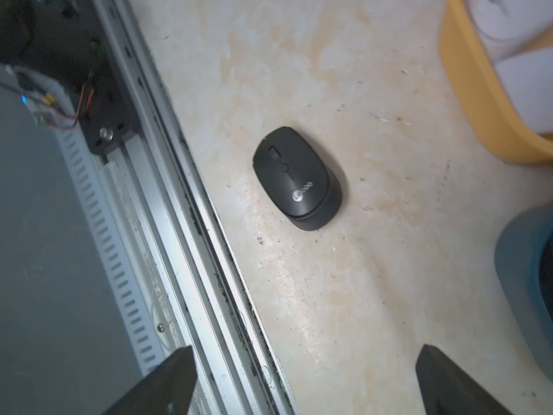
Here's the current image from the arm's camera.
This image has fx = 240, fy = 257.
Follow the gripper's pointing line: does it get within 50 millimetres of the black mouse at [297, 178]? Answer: Yes.
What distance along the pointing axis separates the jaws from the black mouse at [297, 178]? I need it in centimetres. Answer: Approximately 13.3 centimetres.
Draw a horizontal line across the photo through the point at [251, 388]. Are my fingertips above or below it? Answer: Above.
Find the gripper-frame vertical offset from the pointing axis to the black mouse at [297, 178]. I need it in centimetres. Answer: Up by 2.4 centimetres.
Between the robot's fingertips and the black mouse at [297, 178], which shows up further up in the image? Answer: The black mouse at [297, 178].
